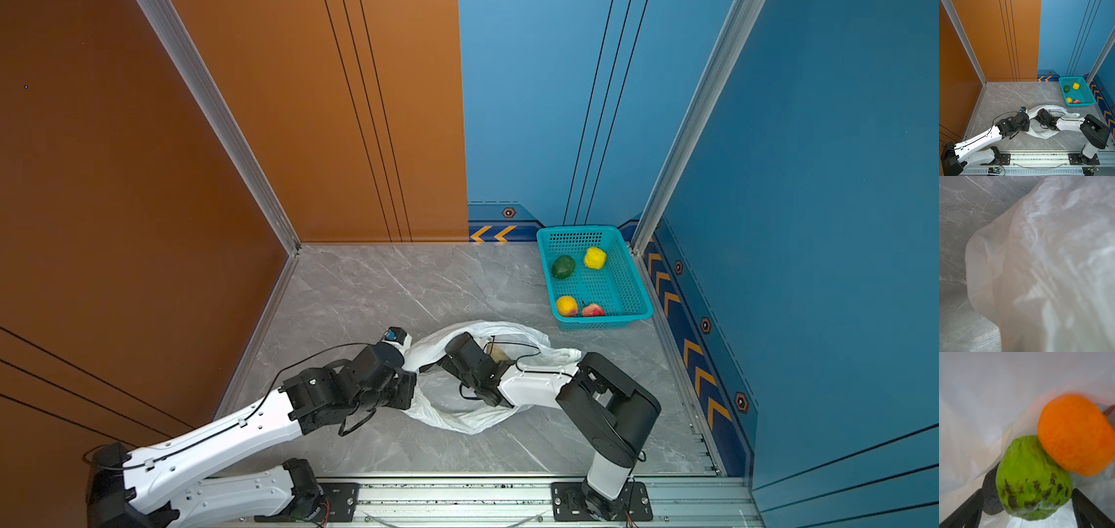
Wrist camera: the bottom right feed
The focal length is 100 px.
Q: Before grasping the near-black fruit at (990, 496), does the gripper need to go left?
A: Yes
Q: Where do I need to move, side to side and up and down, to be pointing at the bright green fruit at (1031, 473) (centimeters)?
A: right by 0.2, then up by 3.9
Q: How far to go forward till I'm level with the near-black fruit at (990, 496) (centimeters)?
A: 2.5
